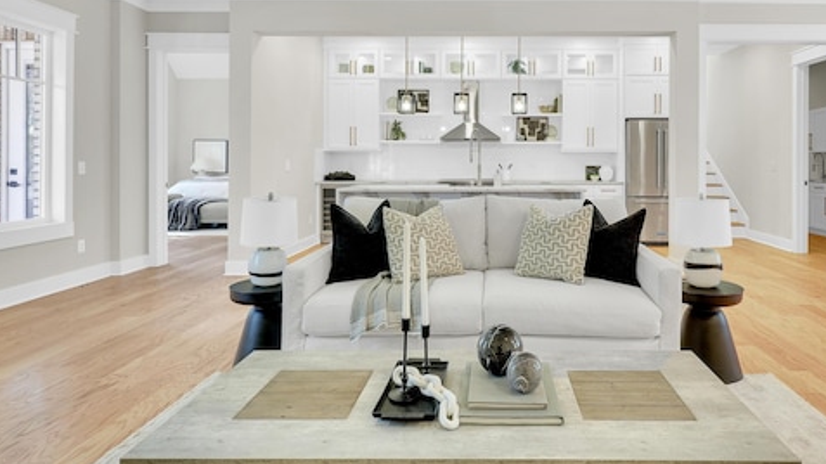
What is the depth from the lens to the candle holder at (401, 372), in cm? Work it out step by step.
Edges: (408, 316), (395, 405)
Physical span across the line of sight ≈ 25.4 cm
Apparent span = √((408 − 395)² + (405 − 316)²) = 90 px
Focal length ≈ 560 px
Depth = focal length × physical span ÷ apparent span = 560 × 25.4 ÷ 90 = 158.0 cm
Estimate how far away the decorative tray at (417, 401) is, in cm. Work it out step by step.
Edges: (373, 408), (438, 408)
Physical span across the line of sight ≈ 18.1 cm
Apparent span = 438 − 373 = 65 px
Depth = focal length × physical span ÷ apparent span = 560 × 18.1 ÷ 65 = 155.9 cm
